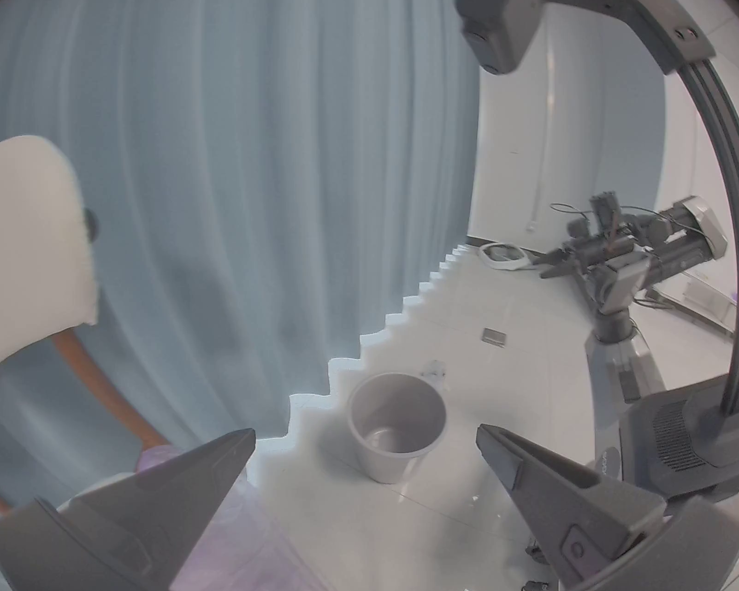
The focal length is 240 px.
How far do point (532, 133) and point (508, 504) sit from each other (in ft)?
8.303

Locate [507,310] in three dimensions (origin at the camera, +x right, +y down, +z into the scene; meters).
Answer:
(0.804, 0.077, 1.279)

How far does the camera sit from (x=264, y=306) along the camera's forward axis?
1.796ft

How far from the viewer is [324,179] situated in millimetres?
614

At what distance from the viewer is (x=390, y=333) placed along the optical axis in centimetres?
116.2

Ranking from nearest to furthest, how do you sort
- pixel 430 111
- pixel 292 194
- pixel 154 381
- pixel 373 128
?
1. pixel 154 381
2. pixel 292 194
3. pixel 373 128
4. pixel 430 111

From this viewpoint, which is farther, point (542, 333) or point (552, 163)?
point (552, 163)

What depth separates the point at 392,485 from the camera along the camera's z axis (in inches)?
22.13

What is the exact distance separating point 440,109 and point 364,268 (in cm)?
97.3

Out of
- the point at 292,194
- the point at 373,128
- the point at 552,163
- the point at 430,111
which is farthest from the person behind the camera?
the point at 552,163

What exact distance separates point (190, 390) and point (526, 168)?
262.1 centimetres

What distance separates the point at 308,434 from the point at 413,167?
3.511 ft

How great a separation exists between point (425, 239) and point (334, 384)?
84.4 cm

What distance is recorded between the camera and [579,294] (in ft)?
4.584

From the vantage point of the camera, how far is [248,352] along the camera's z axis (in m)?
0.505

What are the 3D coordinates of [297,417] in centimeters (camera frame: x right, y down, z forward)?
(-26.3, 44.1, 78.0)

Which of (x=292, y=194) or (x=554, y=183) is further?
(x=554, y=183)

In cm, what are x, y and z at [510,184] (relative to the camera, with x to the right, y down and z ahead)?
(128.8, -102.9, 191.7)

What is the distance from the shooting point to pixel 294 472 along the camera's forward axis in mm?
602

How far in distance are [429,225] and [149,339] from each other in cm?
123.6

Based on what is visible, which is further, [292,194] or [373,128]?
[373,128]

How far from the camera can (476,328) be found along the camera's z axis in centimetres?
114.9

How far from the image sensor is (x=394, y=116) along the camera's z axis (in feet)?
2.398
